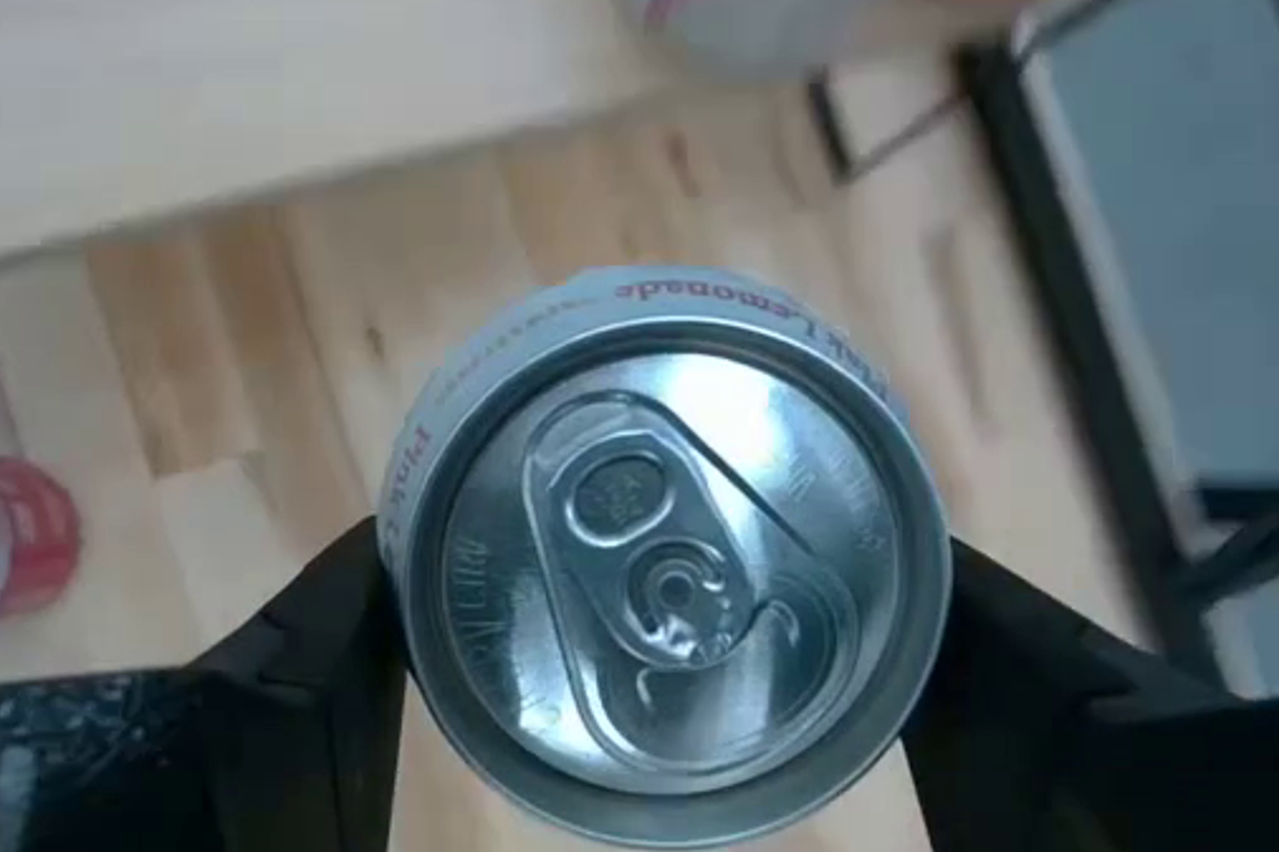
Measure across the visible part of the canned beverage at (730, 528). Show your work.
Actual size ≈ 5.7 cm
Opposite edges: (416, 664), (913, 450)
Size in pixels = sqrt((913 - 416)^2 + (664 - 450)^2) = 541 px
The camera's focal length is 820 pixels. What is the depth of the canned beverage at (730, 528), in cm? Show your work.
Distance = focal length * actual size / size in pixels = 820 * 5.7 / 541 = 8.6 cm
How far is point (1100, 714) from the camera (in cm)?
6.3
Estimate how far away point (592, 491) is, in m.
0.09
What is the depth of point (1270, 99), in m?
0.41
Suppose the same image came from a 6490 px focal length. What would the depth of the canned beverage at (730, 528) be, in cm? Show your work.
Distance = focal length * actual size / size in pixels = 6490 * 5.7 / 541 = 68.4 cm
